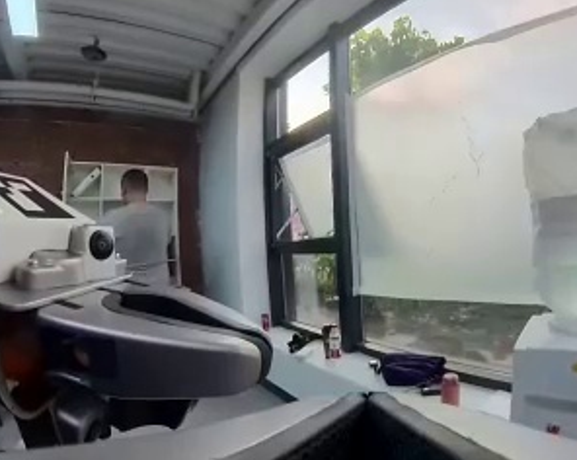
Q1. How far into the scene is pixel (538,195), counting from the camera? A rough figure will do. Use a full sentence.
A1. The z-distance from the camera to pixel (538,195) is 0.5 m.

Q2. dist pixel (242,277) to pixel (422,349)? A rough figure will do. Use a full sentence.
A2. Measured point to point, pixel (242,277) and pixel (422,349) are 1.5 m apart.

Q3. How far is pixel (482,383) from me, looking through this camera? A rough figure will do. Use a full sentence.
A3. The camera sees pixel (482,383) at a depth of 1.0 m.

